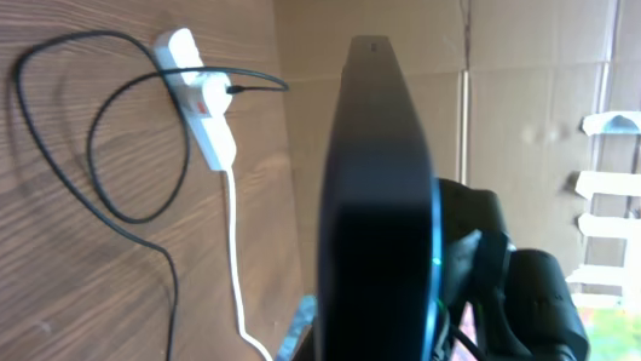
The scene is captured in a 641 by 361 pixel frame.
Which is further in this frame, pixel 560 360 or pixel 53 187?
pixel 53 187

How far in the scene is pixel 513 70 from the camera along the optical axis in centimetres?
86.3

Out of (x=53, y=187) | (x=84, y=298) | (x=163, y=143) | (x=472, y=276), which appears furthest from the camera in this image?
(x=163, y=143)

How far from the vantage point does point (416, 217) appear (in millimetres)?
49

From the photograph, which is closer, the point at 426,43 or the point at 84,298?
the point at 84,298

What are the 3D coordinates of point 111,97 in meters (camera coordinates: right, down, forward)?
(-0.212, -0.084, 0.415)

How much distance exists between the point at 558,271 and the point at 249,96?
0.64m

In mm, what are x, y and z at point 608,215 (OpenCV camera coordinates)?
(701, 83, 904)

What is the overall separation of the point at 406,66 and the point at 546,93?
0.32m

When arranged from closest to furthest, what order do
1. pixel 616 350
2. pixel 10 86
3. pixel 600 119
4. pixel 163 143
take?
pixel 10 86 → pixel 163 143 → pixel 600 119 → pixel 616 350

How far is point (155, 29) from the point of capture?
491 millimetres

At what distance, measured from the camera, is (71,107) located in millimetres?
367

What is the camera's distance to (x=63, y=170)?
0.35 meters

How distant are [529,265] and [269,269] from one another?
25.19 inches

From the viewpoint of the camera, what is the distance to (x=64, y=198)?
35.4 cm

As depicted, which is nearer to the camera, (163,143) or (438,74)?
(163,143)

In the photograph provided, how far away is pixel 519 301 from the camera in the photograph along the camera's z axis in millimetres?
250

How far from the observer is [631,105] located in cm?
83.0

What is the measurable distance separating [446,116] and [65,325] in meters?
0.82

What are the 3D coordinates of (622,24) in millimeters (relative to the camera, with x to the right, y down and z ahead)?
(636, -328, 795)

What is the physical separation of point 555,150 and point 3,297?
99.6 centimetres

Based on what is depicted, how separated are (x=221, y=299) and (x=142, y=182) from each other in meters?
0.26

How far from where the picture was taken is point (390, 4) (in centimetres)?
88.0
